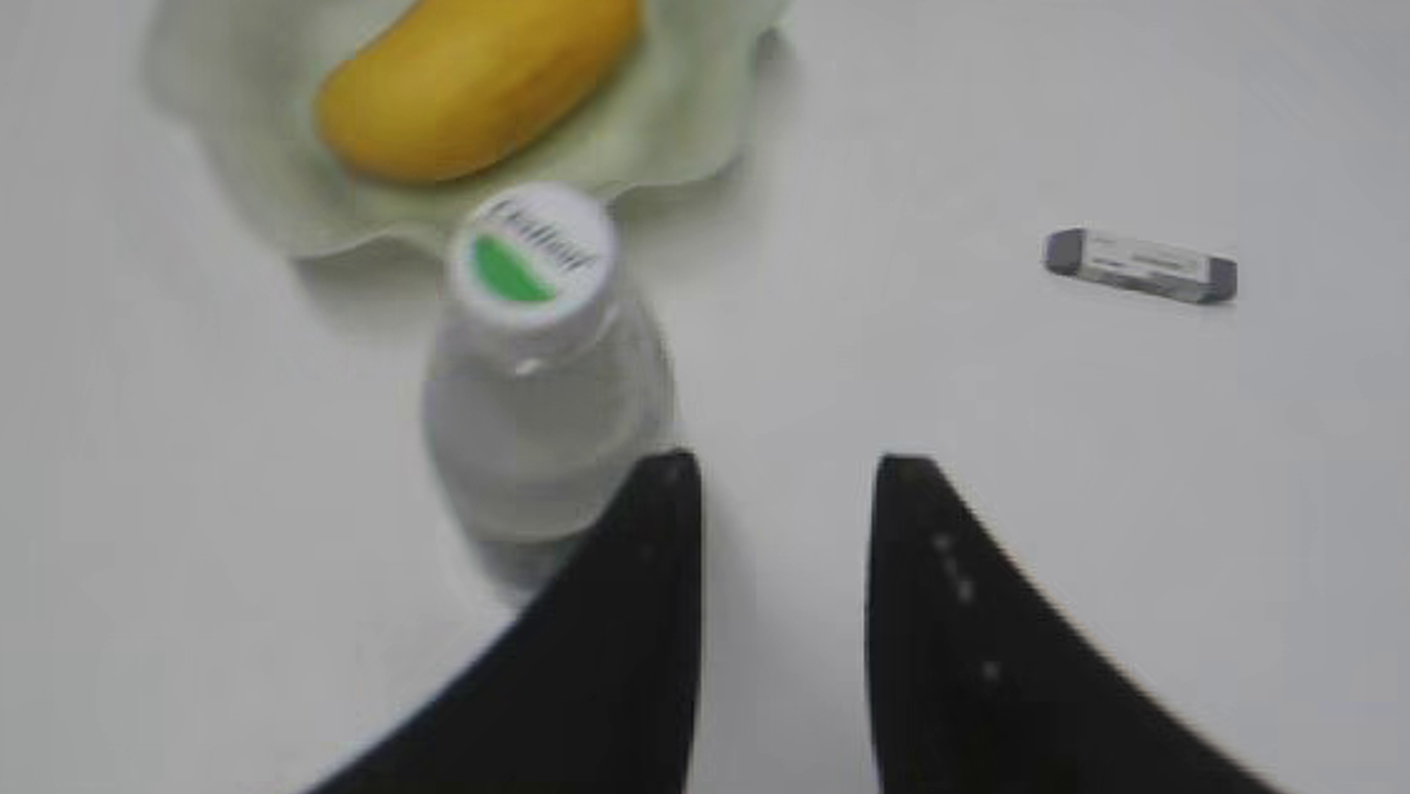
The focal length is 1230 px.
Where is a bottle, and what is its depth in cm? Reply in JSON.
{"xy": [547, 391], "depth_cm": 26.3}
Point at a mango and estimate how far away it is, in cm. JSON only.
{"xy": [514, 36], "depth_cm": 41.5}
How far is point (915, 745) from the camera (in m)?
0.094
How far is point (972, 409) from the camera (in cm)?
41.1
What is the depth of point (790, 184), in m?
0.453
